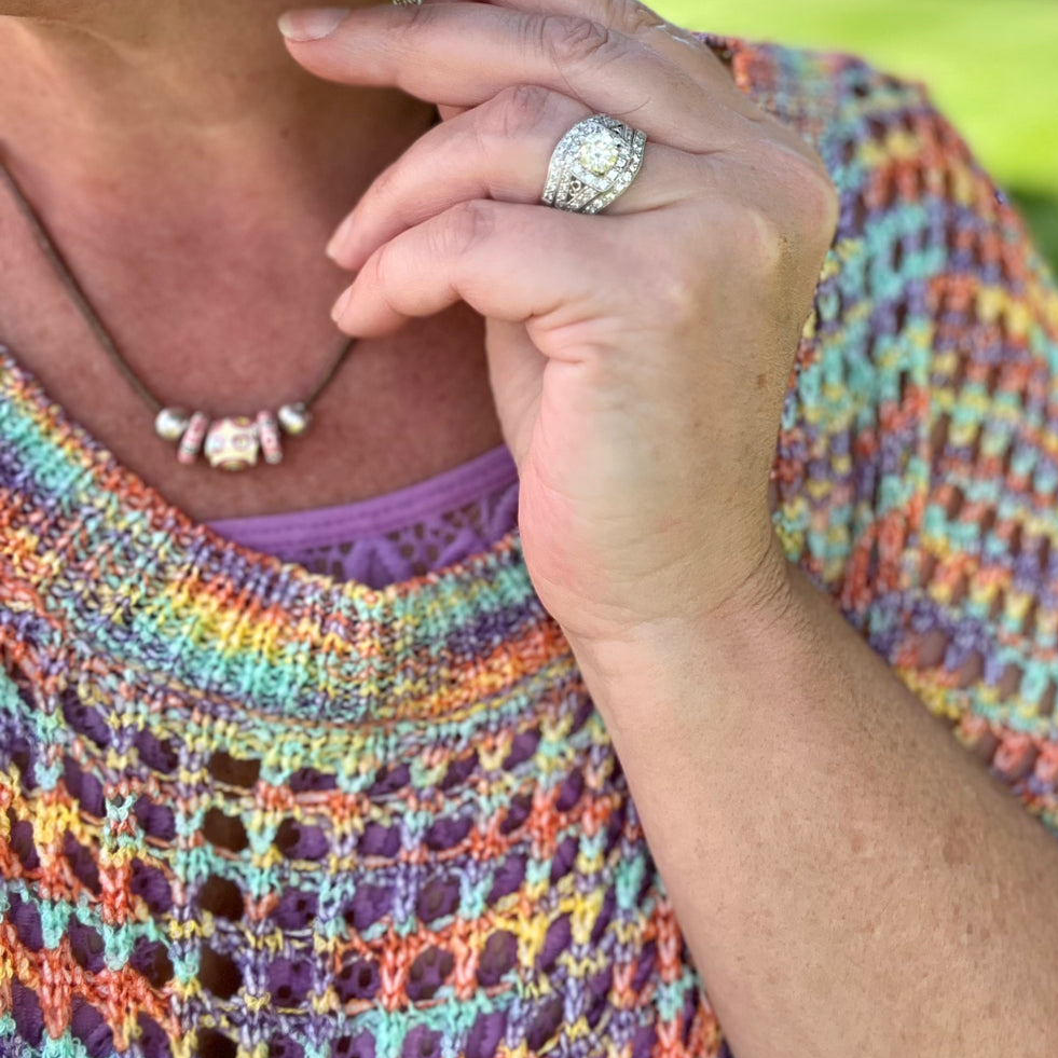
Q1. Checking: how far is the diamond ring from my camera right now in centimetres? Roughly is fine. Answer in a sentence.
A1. That's 36 cm.

